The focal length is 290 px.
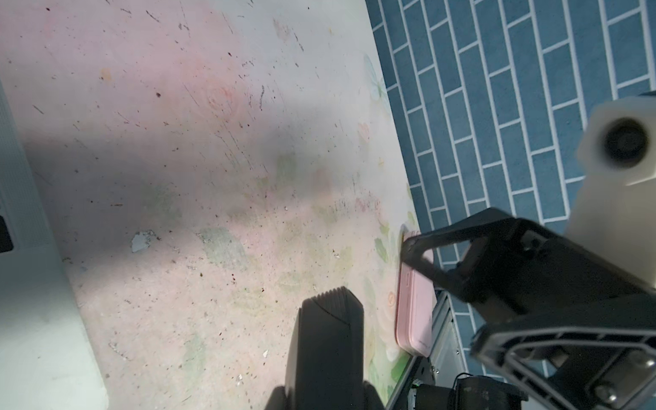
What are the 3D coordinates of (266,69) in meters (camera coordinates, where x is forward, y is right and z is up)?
(0.322, -0.068, 0.137)

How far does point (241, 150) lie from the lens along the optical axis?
0.271 meters

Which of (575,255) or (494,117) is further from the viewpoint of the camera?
(494,117)

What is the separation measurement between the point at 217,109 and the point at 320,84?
18.6 cm

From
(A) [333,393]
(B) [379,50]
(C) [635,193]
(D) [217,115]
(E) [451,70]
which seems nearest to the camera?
(A) [333,393]

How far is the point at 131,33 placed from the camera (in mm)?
210

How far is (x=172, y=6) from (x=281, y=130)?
0.132m

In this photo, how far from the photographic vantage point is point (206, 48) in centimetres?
26.2

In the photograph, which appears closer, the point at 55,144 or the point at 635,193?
the point at 635,193

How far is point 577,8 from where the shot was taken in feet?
1.583

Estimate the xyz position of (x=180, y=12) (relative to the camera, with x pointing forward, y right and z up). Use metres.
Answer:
(0.248, -0.123, 0.149)

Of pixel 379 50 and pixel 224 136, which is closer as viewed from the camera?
pixel 224 136

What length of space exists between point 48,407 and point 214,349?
3.74 inches

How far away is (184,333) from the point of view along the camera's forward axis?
0.196 metres

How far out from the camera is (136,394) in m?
0.166

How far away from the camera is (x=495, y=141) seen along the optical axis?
0.574m

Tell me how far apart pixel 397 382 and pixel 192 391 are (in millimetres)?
331

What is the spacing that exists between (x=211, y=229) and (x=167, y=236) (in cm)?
3.4

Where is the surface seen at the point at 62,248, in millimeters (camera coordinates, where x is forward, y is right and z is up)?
(154, -147, -22)

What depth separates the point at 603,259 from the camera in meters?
0.153

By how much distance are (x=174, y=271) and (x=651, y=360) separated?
0.258 m

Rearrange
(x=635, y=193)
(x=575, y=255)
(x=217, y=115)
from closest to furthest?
(x=635, y=193)
(x=575, y=255)
(x=217, y=115)

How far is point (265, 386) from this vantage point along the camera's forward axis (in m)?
0.239
